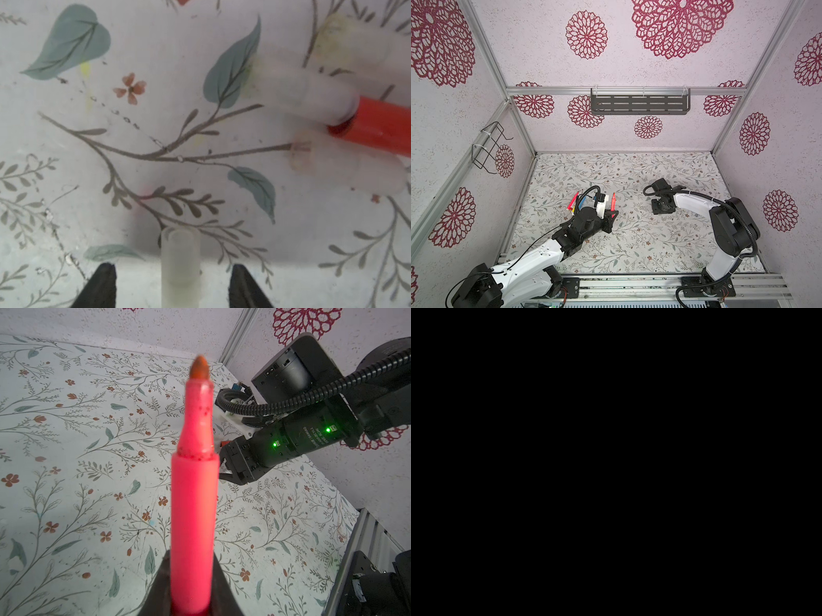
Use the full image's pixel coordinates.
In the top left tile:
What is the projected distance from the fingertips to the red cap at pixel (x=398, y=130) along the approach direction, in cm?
1.6 cm
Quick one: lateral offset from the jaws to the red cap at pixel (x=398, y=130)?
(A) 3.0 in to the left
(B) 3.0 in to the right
(B)
